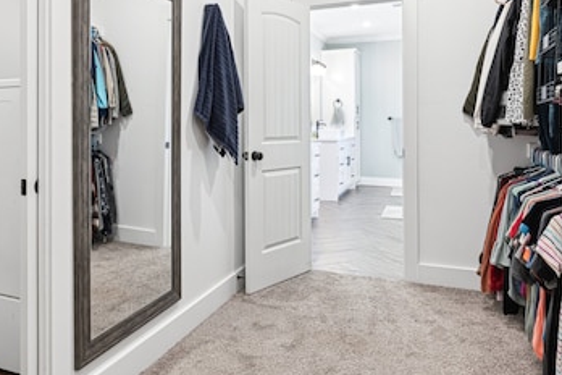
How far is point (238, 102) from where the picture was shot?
2.80 meters

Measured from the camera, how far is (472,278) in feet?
11.1

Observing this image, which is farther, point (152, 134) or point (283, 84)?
point (283, 84)

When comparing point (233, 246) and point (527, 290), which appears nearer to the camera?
point (527, 290)

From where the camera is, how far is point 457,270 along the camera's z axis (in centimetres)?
341

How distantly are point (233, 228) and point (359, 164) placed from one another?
5665 millimetres

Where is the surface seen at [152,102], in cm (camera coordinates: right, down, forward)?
(-63, -41, 222)

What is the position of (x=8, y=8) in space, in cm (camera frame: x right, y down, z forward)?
(-221, -144, 352)

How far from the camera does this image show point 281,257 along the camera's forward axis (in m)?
3.42

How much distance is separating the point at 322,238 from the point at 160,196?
8.74 feet

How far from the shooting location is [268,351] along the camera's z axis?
2396mm

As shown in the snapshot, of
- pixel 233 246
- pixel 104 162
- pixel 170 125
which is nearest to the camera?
pixel 104 162

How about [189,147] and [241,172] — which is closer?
[189,147]

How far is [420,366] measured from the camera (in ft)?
7.61

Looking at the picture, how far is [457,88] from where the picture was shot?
10.8ft

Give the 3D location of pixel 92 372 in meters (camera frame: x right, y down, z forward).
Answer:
(-0.73, 0.70, 1.86)

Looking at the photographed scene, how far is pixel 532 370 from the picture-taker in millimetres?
2292

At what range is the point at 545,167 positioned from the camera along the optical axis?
268 centimetres

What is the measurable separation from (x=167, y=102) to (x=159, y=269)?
2.68 ft

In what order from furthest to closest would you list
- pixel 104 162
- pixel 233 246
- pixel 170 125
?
1. pixel 233 246
2. pixel 170 125
3. pixel 104 162

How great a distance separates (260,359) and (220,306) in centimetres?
69

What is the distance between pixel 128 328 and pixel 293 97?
6.51 feet

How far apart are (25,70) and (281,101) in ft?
6.68
